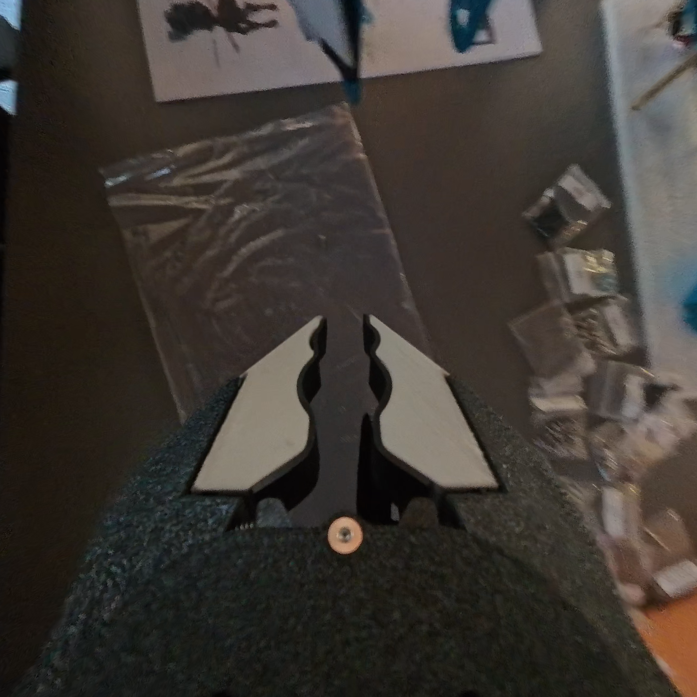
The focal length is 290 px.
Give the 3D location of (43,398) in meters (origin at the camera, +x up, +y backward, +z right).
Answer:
(-0.033, -0.191, -0.199)

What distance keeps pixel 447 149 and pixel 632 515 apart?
0.975 feet

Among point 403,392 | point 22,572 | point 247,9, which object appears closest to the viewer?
point 403,392

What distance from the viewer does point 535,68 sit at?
22.3cm

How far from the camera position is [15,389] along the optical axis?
7.47 inches

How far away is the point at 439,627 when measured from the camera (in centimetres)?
4.1

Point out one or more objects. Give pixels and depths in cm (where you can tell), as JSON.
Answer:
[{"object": "clear plastic bag", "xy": [257, 241]}, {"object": "printed sheet", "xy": [265, 48], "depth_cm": 21.1}]

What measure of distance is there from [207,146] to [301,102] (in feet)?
0.246

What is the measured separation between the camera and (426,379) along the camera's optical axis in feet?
0.305

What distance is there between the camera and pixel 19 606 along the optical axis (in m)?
0.184

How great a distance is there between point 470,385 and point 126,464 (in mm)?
239

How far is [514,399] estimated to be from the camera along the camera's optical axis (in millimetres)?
211

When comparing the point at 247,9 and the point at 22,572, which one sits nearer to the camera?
the point at 22,572

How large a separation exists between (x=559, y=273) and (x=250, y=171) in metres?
0.234

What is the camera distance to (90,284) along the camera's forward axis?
0.642ft

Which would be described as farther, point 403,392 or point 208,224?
point 208,224

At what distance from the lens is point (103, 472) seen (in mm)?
191

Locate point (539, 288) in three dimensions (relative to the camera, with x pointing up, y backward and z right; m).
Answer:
(0.044, -0.216, 0.141)
